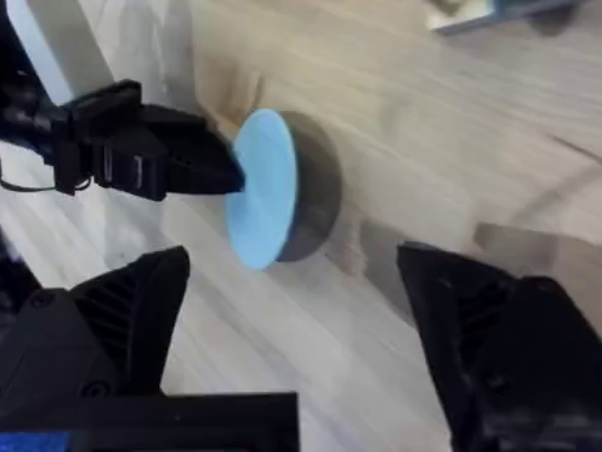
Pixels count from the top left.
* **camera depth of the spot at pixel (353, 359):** 32.1 cm
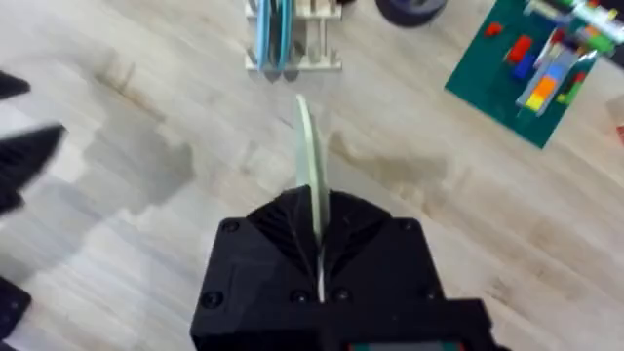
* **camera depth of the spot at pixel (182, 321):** 47.9 cm
